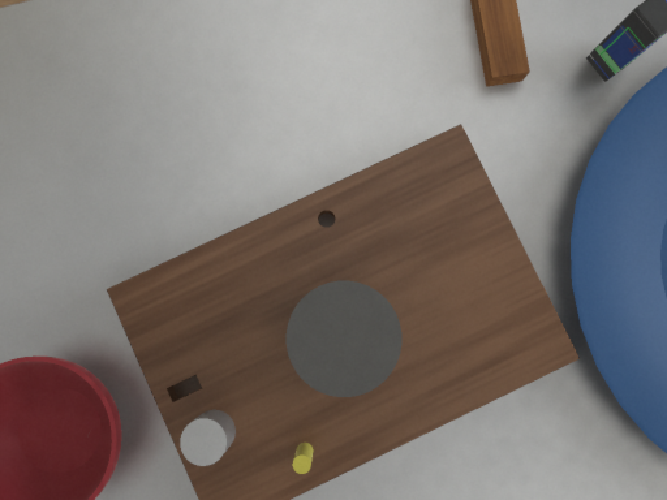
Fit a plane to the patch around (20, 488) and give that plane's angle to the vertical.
roughly 38°
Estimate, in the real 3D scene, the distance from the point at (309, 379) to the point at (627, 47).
roughly 0.243 meters
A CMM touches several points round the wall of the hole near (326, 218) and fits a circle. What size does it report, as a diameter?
roughly 0.010 meters
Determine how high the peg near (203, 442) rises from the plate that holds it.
roughly 0.029 meters
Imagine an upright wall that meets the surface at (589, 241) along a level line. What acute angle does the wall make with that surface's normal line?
roughly 14°
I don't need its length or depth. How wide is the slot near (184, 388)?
roughly 0.008 meters
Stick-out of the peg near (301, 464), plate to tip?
roughly 0.032 meters
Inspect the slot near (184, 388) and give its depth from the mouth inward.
roughly 0.014 meters
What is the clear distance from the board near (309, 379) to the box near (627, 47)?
roughly 0.090 meters
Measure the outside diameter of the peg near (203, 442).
roughly 0.023 meters
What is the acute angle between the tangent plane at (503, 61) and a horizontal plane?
roughly 0°
